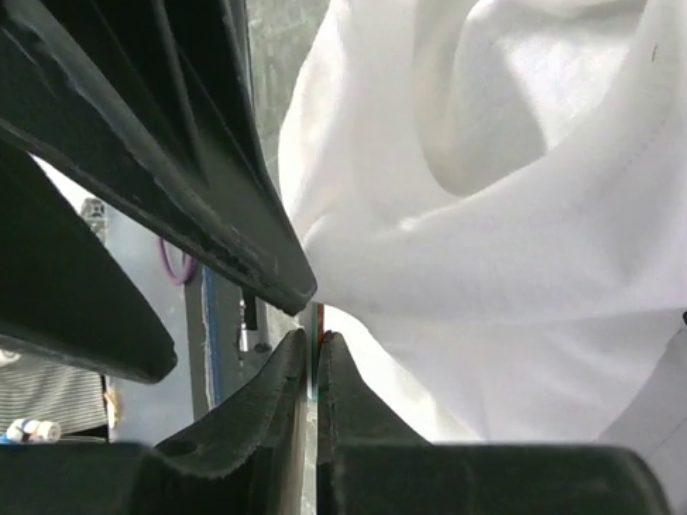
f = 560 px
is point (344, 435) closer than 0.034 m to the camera no
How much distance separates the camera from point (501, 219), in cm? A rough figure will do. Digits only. 15
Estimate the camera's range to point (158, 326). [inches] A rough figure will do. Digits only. 5
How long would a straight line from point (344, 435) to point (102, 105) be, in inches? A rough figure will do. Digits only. 2
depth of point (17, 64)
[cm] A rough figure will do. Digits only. 6
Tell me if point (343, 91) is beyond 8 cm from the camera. yes
